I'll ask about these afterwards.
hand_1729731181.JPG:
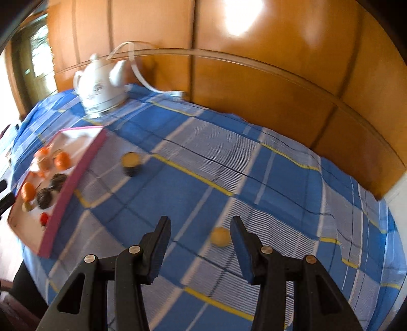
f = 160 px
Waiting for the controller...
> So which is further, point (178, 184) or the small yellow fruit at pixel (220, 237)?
point (178, 184)
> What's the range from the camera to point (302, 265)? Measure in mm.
63 millimetres
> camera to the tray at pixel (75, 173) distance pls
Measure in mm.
220 millimetres
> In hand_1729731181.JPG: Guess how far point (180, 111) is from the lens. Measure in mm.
385 millimetres
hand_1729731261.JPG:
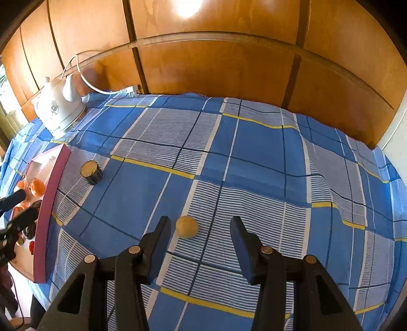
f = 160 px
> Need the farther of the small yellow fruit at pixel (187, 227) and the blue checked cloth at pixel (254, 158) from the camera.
the blue checked cloth
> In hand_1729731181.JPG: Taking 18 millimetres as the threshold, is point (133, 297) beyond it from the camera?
yes
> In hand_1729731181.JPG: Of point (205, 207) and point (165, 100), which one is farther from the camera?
point (165, 100)
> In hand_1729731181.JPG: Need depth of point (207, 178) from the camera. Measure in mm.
262 millimetres
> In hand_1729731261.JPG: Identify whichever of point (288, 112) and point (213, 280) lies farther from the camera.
point (288, 112)
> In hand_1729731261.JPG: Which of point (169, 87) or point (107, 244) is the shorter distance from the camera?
point (107, 244)
